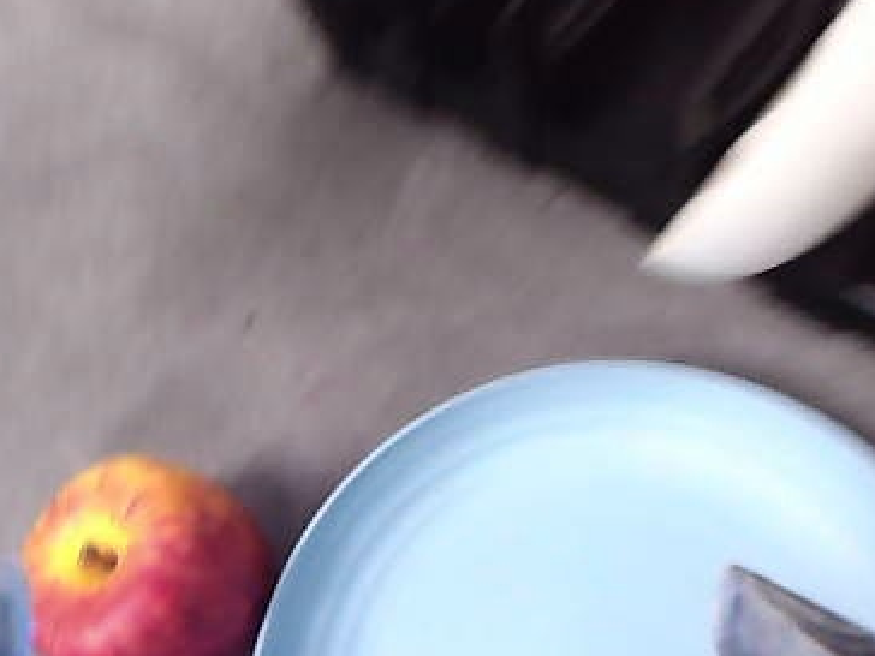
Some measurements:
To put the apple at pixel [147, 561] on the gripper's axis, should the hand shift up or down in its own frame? down
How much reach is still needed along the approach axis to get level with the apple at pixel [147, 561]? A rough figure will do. 15 centimeters
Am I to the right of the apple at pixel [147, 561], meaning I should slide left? yes
